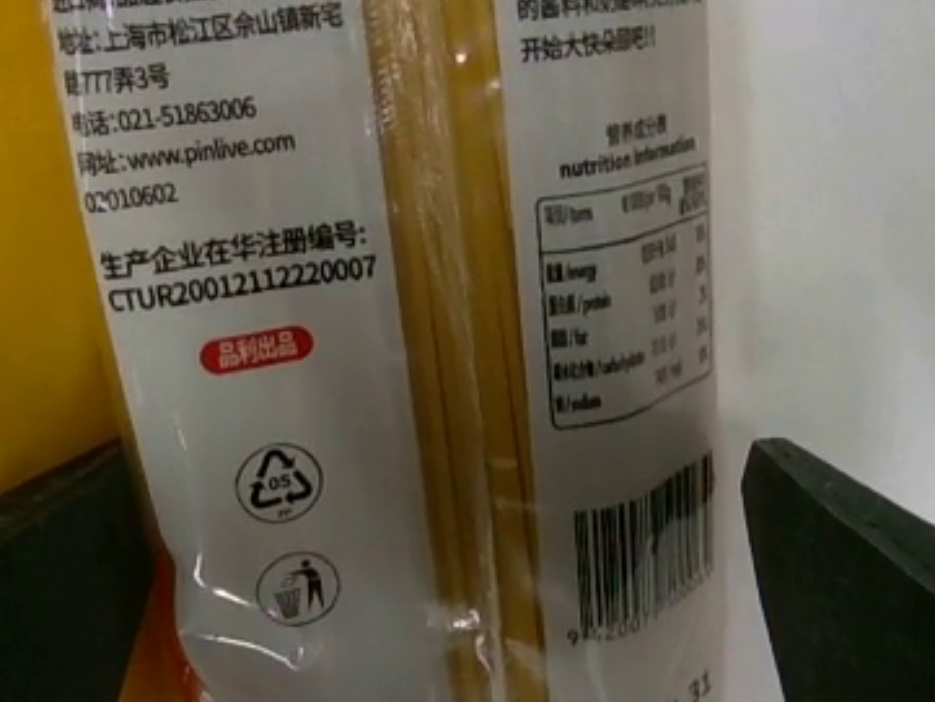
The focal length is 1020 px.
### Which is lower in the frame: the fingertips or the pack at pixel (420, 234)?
The fingertips

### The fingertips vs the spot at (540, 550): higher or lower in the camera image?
Higher

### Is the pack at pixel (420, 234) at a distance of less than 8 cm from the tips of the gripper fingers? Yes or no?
Yes

